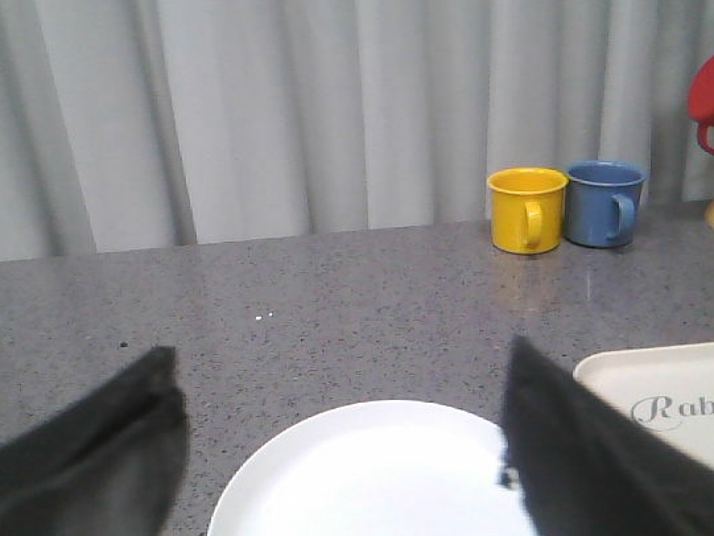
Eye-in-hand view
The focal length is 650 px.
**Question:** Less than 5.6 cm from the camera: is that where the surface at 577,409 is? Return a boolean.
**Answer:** false

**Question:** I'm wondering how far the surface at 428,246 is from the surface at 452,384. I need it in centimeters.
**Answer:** Estimated: 24.8 cm.

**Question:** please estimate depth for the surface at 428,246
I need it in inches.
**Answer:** Somewhere near 27.4 in.

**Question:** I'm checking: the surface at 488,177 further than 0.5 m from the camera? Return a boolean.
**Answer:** true

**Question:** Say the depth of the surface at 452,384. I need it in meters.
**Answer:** The surface at 452,384 sits about 0.473 m away.

